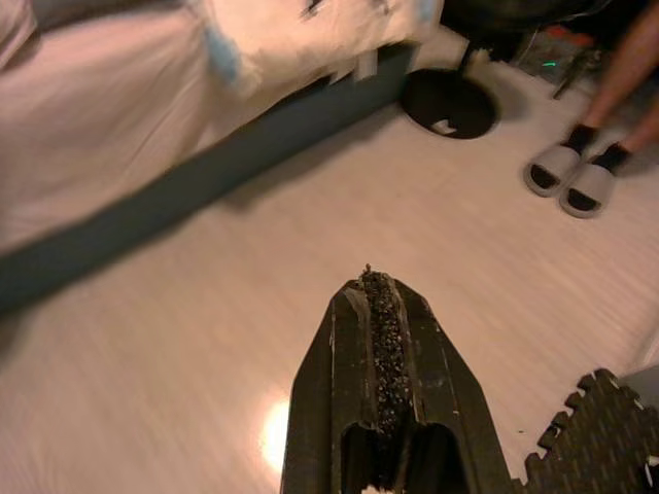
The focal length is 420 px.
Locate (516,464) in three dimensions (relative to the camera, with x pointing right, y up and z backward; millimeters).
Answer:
(340, -397, -747)

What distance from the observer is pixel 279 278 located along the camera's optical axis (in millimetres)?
894

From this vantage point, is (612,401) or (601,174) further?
(601,174)

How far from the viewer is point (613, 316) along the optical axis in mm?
927

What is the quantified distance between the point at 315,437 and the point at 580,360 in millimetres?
984

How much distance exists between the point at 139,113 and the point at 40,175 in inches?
7.00

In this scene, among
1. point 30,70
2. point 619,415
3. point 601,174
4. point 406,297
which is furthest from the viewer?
point 601,174

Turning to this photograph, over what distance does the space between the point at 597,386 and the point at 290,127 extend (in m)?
0.847

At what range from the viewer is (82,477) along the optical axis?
674mm

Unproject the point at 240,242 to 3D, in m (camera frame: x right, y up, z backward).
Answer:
(-0.193, 0.003, -0.933)

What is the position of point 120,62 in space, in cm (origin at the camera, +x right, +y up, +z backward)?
(-31.0, 27.3, -62.6)

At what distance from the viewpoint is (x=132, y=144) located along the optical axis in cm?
71.0

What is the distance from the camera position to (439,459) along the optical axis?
68 millimetres

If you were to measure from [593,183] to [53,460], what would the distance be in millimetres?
1310

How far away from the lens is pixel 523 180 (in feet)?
3.741

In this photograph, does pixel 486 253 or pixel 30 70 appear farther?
pixel 486 253

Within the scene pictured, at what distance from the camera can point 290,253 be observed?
3.050 feet

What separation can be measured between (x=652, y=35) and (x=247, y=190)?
40.14 inches

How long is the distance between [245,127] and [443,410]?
0.855m

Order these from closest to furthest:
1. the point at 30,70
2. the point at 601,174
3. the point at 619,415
the point at 30,70, the point at 619,415, the point at 601,174

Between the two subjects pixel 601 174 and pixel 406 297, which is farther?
pixel 601 174

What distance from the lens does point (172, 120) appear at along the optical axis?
721 mm

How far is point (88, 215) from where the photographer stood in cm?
74.6
